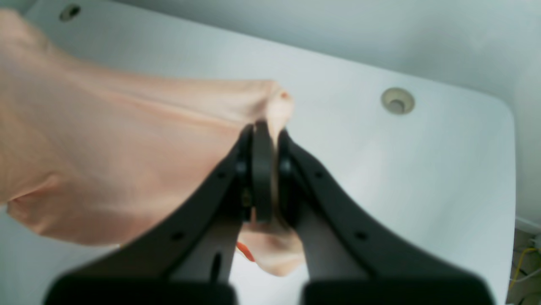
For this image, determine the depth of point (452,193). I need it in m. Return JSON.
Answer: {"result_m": 0.402}
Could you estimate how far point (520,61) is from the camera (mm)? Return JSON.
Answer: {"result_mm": 422}
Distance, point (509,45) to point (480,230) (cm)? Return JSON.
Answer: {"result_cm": 33.5}
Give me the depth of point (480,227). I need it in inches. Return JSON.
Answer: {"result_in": 14.8}
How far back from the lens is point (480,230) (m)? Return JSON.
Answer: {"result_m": 0.374}
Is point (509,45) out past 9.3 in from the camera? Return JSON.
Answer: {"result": true}
